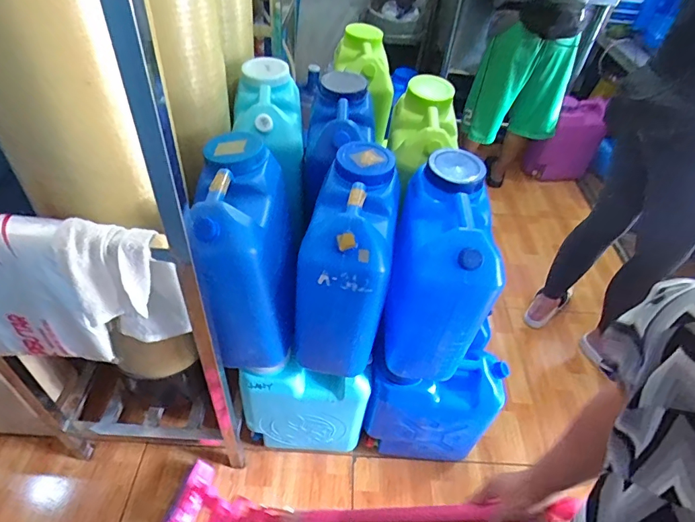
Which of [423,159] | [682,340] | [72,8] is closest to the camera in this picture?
[682,340]

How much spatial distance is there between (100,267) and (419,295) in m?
0.54

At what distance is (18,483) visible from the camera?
1.25 m

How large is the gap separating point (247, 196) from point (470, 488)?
1.10 meters

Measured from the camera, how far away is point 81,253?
24.84 inches

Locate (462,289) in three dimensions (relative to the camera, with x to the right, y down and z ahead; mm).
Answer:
(204, 51, 786)

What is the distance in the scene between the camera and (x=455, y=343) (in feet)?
3.03

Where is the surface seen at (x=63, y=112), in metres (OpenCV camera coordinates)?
(-0.379, -0.199, 0.587)

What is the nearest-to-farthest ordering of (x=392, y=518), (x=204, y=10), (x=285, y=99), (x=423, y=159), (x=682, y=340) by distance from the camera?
(x=682, y=340) → (x=392, y=518) → (x=204, y=10) → (x=423, y=159) → (x=285, y=99)

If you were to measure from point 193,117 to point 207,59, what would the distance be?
0.12m

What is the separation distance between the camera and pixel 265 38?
1.36 meters

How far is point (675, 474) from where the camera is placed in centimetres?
22.2

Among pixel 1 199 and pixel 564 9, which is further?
pixel 564 9

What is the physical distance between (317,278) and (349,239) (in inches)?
4.07

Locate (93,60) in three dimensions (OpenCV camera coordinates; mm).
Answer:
(-322, -254, 559)

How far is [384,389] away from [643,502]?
910mm

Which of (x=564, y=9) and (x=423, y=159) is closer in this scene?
(x=423, y=159)

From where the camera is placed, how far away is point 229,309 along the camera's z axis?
0.84 m

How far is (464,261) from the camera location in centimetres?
74.9

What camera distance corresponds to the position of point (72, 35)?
20.86 inches

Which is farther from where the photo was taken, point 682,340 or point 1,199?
point 1,199

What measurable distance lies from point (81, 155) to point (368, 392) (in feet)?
2.73

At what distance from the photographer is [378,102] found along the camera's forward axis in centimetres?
142.4
